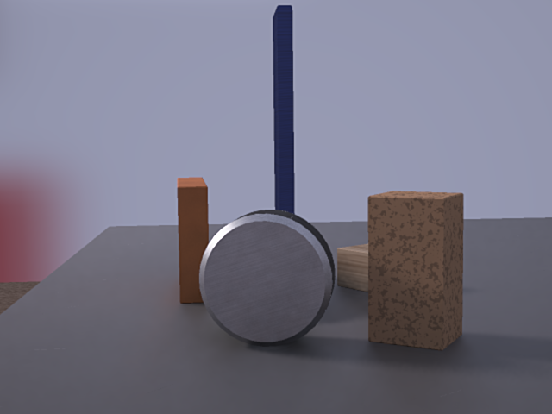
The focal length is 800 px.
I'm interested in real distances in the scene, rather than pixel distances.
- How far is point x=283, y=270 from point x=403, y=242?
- ~77 mm
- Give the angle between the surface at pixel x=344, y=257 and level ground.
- ~90°
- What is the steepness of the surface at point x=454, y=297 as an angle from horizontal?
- ~90°
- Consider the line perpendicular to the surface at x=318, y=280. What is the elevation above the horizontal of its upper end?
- ~0°
